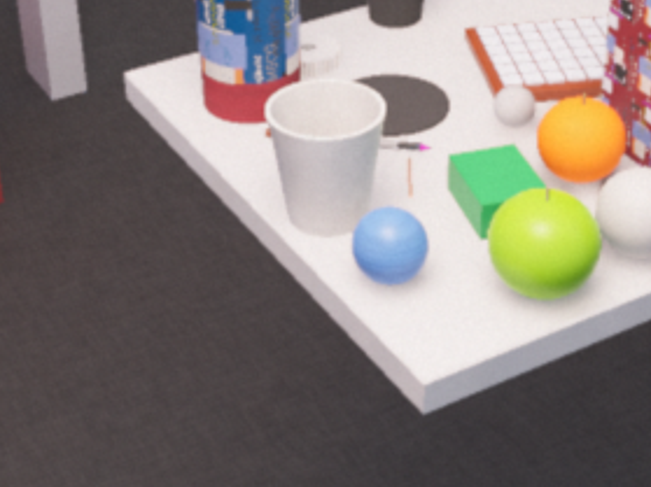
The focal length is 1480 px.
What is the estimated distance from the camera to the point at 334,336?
2.24 meters

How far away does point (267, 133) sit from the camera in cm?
124.8

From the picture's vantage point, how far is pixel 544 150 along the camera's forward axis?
116.5 centimetres

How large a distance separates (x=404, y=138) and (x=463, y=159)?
10.3 centimetres

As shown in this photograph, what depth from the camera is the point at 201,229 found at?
2475mm

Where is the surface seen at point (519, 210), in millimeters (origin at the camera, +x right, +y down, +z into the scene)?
(135, -23, 1032)

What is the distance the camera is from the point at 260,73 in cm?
124.4

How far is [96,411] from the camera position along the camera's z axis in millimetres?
2114

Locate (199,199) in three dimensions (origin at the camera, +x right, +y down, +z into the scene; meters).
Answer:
(-0.217, -0.076, 2.549)

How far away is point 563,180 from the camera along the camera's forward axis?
119.0cm

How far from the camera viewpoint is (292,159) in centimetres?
109.0

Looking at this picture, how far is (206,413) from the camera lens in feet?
6.91

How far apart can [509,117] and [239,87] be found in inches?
9.07

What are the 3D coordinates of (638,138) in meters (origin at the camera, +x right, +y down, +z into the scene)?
(0.253, -0.085, 1.194)
